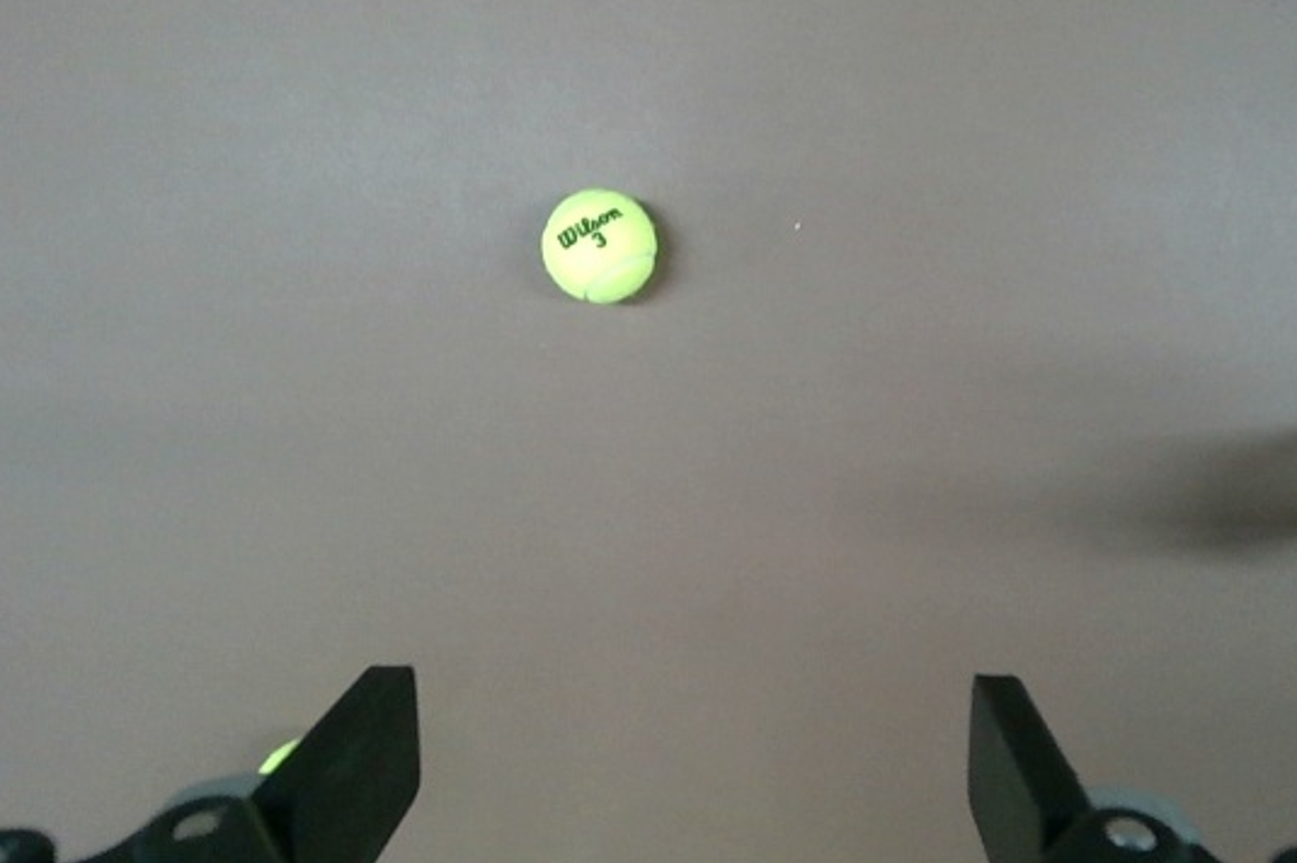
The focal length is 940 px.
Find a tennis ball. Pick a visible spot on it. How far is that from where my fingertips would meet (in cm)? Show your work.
Where the fingertips would meet: at (695, 726), depth ≈ 16.4 cm
Tennis ball: at (597, 238), depth ≈ 54.7 cm
Forward = object depth − fingertip depth = 54.7 − 16.4 = 38.3 cm
Right of the fingertips ≈ -8.1 cm
Down from the fingertips ≈ -14.0 cm
Straight-line distance = √(forward² + right² + down²) = √(38.3² + (-8.1)² + (-14.0)²) = 41.6 cm
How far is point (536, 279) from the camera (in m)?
0.613
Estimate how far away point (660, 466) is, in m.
0.626
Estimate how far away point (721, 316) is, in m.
0.612
